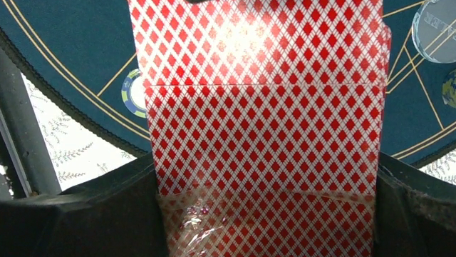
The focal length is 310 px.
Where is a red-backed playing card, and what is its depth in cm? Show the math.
Position in the image: (263, 59)
Endpoints: (149, 128), (382, 112)
Apparent size = √((382 - 149)² + (128 - 112)²) = 234 px
Real size ≈ 6.4 cm
Distance from the camera = focal length · real size / apparent size = 310 · 6.4 / 234 = 8.5 cm
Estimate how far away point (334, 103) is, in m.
0.080
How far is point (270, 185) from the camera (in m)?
0.086
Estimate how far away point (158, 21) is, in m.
0.079
